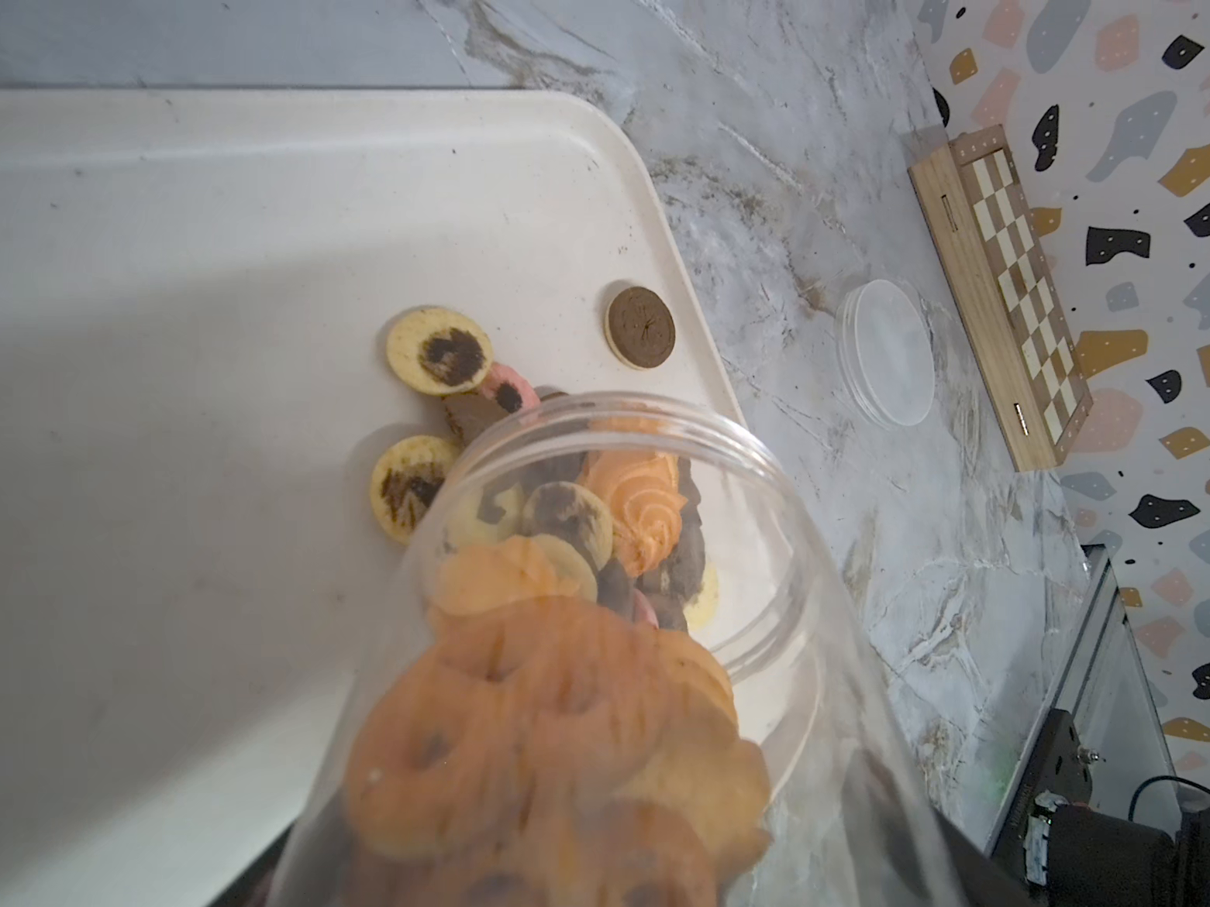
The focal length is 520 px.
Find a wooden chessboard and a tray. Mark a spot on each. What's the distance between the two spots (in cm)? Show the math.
Wooden chessboard: pixel (966, 179), depth ≈ 36.3 cm
Tray: pixel (160, 259), depth ≈ 12.9 cm
Difference across the image ≈ 38.3 cm
Depth difference = 36.3 − 12.9 = 23.4 cm
Distance = √(difference across the image² + depth difference²) = √(38.3² + 23.4²) = 44.9 cm
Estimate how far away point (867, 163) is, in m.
0.347
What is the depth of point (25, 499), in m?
0.111
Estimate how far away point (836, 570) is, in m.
0.266
